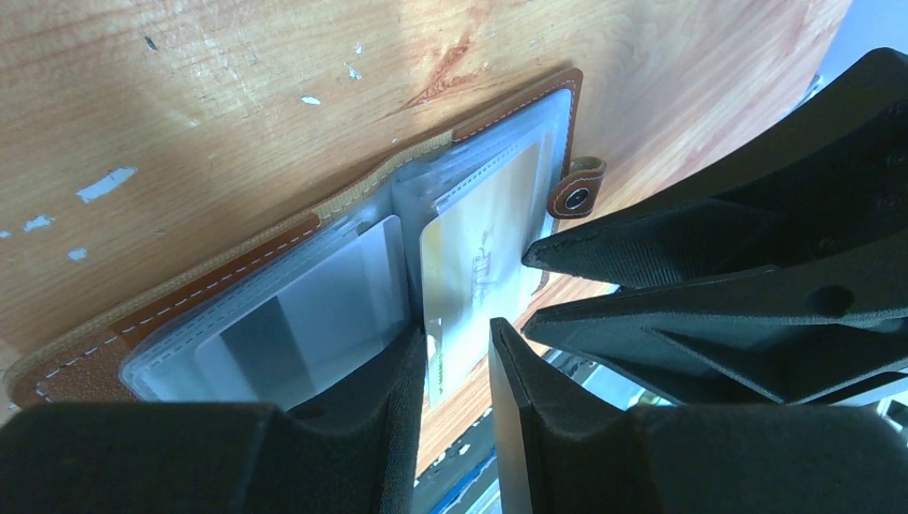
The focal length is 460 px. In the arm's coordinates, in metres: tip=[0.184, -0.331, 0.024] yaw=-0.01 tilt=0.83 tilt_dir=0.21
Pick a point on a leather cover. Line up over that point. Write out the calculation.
Leather cover: pixel (67, 372)
Where the gripper would land: (457, 317)
Gap right in the image ≈ -0.086 m
Gap up in the image ≈ 0.042 m (measured in the arm's xy plane; from this camera angle, the point appears below the landing spot)
Image right, in the arm's axes = (cos(yaw), sin(yaw)) = (cos(-0.01), sin(-0.01)) = (1.000, -0.010)
Image up, in the arm's axes = (-sin(yaw), cos(yaw)) = (0.010, 1.000)
Move = gap right * image right + gap up * image up = -0.086 * (1.000, -0.010) + 0.042 * (0.010, 1.000) = (-0.086, 0.043) m
New position = tip + move = (0.184, -0.331) + (-0.086, 0.043) = (0.098, -0.288) m
Length of the move = sqrt((-0.086)^2 + 0.043^2) = 0.096 m
Lined up before the move (within 0.02 m)? 0.096 >= 0.02, so no
